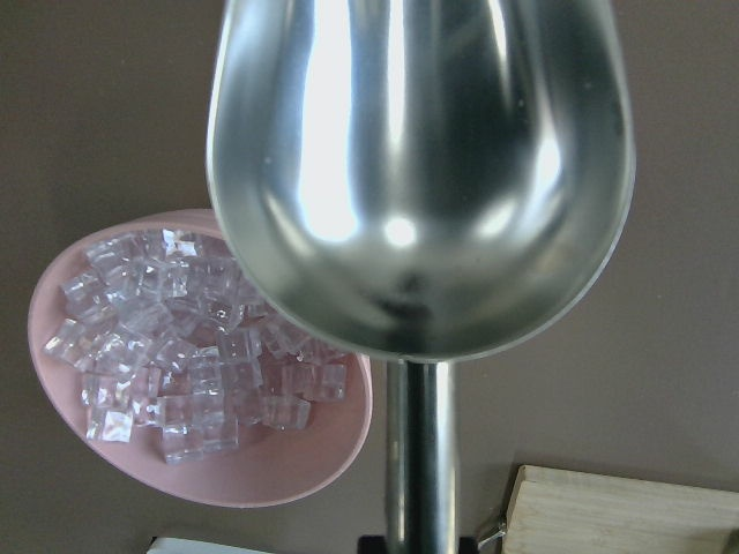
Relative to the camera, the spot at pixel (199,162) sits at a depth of 34.0cm.
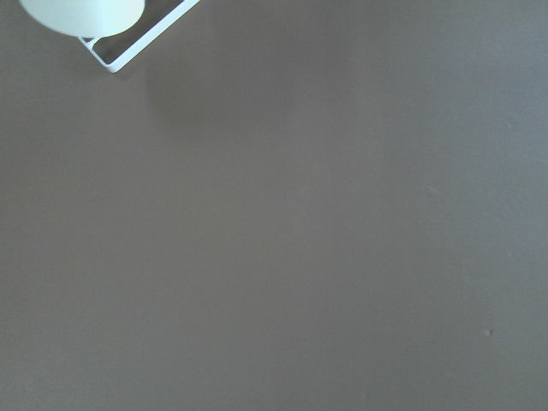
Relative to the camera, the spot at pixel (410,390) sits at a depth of 29.1cm.
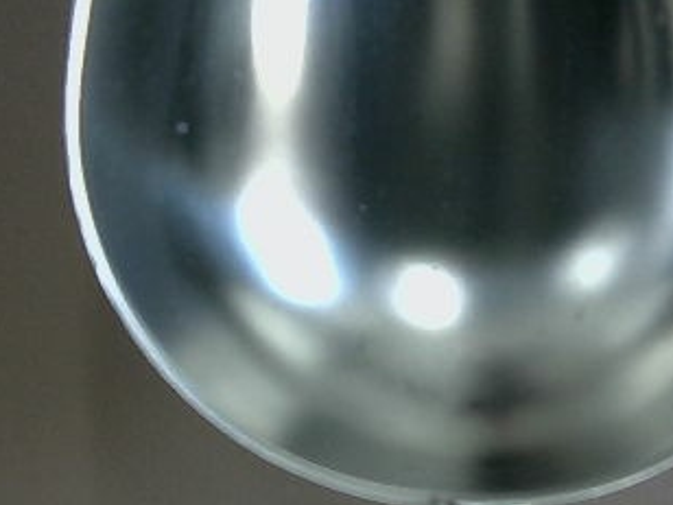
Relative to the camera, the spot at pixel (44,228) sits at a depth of 19.8cm.
